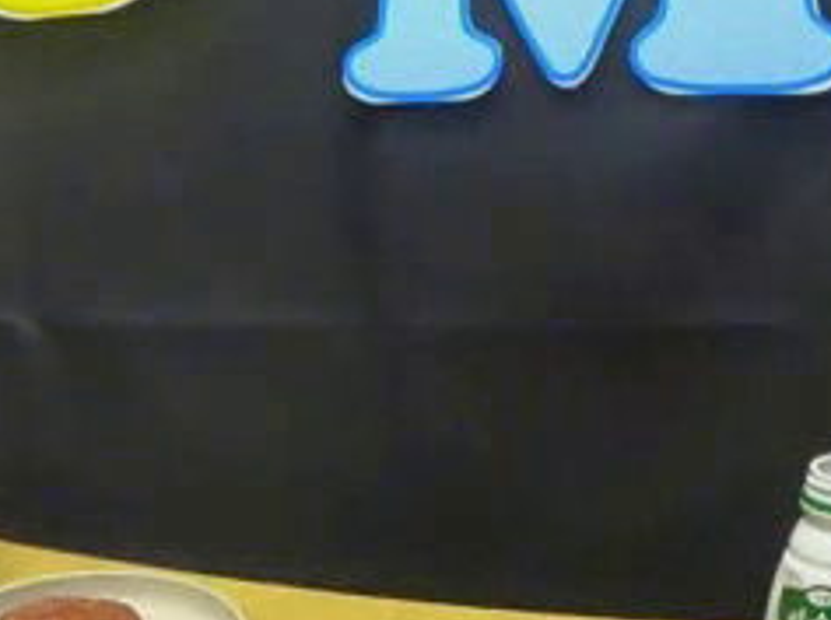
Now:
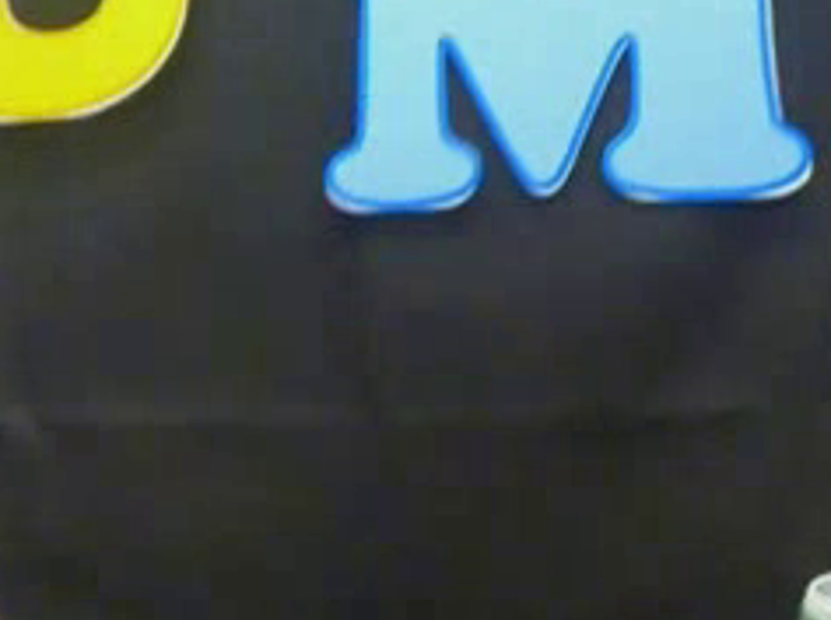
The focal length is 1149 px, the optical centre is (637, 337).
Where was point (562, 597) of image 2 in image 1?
[574, 526]
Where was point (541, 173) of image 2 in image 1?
[565, 64]
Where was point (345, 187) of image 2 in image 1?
[362, 77]
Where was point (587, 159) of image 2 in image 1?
[613, 51]
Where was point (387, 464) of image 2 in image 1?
[394, 374]
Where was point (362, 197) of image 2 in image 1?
[379, 88]
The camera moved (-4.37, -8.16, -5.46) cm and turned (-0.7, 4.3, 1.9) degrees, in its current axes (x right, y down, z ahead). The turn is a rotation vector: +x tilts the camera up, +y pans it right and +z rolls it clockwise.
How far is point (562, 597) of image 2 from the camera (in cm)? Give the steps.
In image 1: (574, 526)
Lens distortion: too large to triangulate
Estimated depth ≈ 86.5 cm
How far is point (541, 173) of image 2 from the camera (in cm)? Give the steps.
In image 1: (565, 64)
Lens distortion: too large to triangulate
Estimated depth ≈ 80.3 cm
